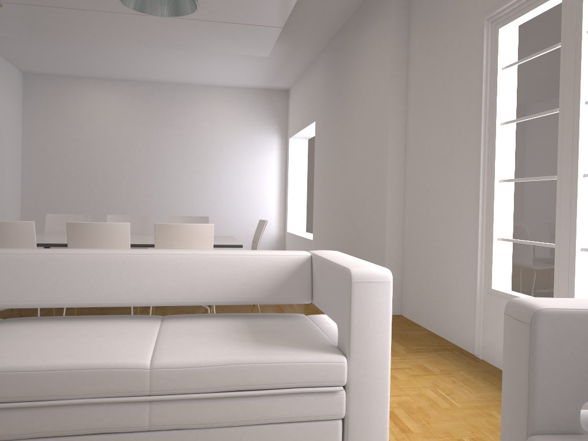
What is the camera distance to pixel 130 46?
796 centimetres

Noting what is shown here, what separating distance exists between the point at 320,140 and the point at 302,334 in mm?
5862

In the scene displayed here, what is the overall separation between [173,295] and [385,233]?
3087 millimetres

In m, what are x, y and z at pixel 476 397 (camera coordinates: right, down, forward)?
(1.06, 1.09, 2.97)

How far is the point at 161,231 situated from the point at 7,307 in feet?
5.87

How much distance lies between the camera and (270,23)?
6.28 meters

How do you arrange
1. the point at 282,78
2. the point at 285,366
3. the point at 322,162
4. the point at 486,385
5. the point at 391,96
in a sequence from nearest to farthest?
the point at 285,366 → the point at 486,385 → the point at 391,96 → the point at 322,162 → the point at 282,78

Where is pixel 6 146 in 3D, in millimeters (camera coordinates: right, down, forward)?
(-5082, -1114, 8985)

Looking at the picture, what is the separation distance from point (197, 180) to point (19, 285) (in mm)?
8177

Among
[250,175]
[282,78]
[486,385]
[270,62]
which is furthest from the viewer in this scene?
[250,175]

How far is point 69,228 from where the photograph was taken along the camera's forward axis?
3955 mm

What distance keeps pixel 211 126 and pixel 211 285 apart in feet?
27.3

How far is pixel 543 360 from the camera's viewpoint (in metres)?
1.38

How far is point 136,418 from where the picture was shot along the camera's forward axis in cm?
184

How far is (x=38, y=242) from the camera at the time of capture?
442cm

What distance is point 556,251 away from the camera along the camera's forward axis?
2984mm

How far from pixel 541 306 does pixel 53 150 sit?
399 inches

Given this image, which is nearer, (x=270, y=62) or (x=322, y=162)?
(x=322, y=162)

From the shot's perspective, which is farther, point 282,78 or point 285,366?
point 282,78

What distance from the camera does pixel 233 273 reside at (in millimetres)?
2535

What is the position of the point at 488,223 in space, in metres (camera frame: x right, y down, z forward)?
(1.40, 0.10, 3.67)

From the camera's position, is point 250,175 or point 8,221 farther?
point 250,175

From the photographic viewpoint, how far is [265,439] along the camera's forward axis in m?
1.95
